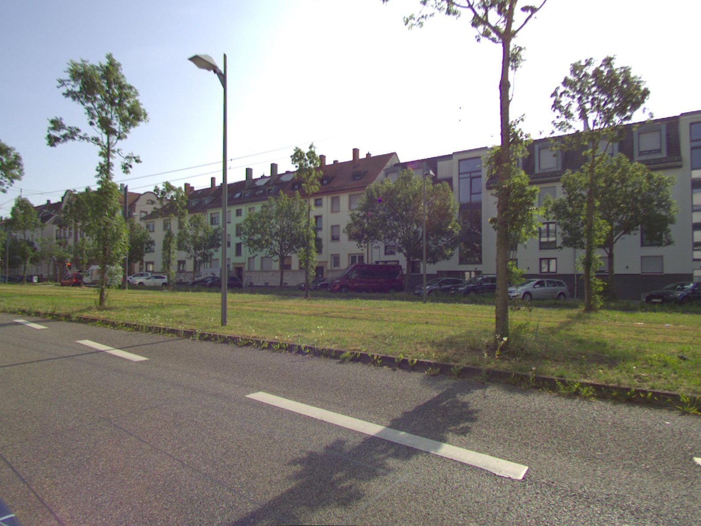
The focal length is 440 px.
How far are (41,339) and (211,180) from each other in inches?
2354

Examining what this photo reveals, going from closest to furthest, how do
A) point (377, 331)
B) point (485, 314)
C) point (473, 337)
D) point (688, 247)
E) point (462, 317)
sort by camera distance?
point (473, 337) < point (377, 331) < point (462, 317) < point (485, 314) < point (688, 247)

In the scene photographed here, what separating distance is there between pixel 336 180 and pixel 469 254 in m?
16.6

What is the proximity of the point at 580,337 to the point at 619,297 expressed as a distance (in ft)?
65.0

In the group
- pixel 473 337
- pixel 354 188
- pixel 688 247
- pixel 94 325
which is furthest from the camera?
pixel 354 188

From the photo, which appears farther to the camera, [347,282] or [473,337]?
[347,282]

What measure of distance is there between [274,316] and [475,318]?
6.06 meters

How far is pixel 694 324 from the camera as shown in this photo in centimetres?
1256

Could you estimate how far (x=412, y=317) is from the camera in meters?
13.4

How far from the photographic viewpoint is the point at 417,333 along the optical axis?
9.19m

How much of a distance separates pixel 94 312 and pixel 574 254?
33.9 meters

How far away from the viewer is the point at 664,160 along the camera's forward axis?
3253cm

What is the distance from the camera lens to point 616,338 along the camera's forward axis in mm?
9378

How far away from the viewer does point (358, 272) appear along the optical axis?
3414 cm

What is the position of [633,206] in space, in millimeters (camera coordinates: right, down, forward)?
(16360, -3170, 26716)

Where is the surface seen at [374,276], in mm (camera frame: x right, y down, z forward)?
(1828, 1050, 34619)

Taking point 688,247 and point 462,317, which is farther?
point 688,247

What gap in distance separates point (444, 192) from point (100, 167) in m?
22.7

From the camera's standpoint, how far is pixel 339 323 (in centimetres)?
1095

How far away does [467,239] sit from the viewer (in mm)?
40192

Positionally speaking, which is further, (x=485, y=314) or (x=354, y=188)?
(x=354, y=188)

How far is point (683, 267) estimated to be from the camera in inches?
1256

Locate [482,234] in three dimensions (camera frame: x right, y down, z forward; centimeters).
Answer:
(1147, -240, 3925)
